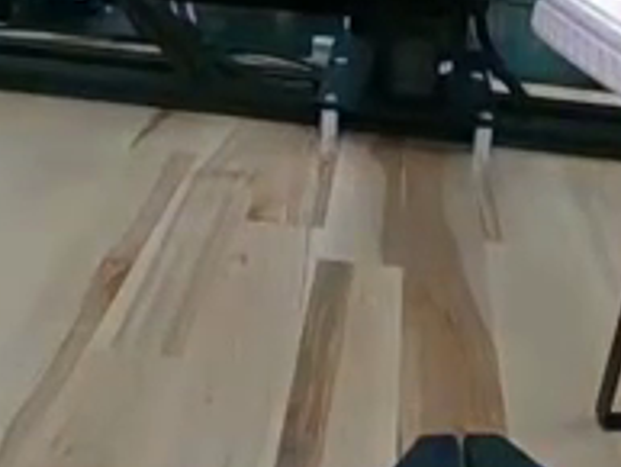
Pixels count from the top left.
distance camera to the point at column 146, row 24: 73.1 cm.
distance camera to the point at column 207, row 198: 60.8 cm.
distance camera to the point at column 455, row 53: 73.9 cm.
distance camera to the point at column 271, row 33: 77.9 cm.
distance camera to the point at column 403, row 365: 45.1 cm.
distance camera to the point at column 27, row 207: 57.1 cm.
the point at column 149, row 310 distance from viewpoint: 47.6 cm.
3D distance between the point at column 455, row 53 and the point at column 403, row 365: 34.7 cm.
